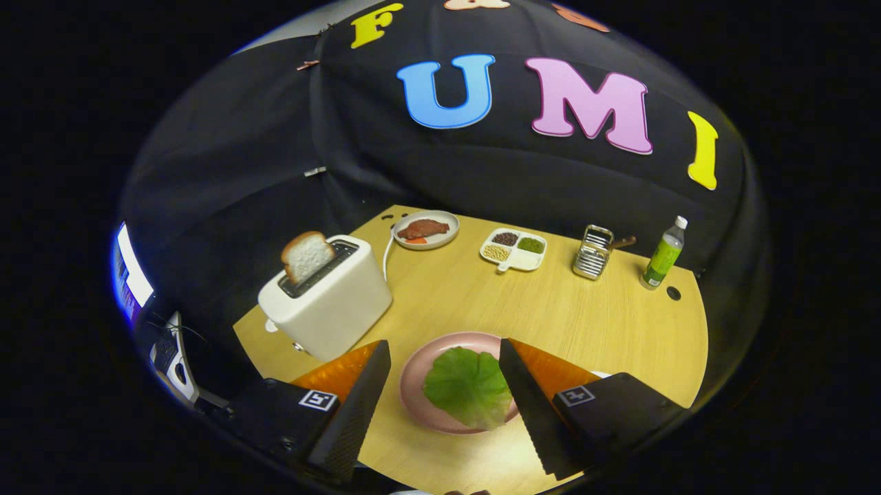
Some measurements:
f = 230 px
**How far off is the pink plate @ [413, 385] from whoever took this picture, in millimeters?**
293 mm

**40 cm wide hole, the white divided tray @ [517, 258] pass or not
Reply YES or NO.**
YES

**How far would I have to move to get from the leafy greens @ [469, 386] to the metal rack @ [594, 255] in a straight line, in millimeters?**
421 mm

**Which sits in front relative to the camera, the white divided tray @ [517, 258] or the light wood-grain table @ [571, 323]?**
the light wood-grain table

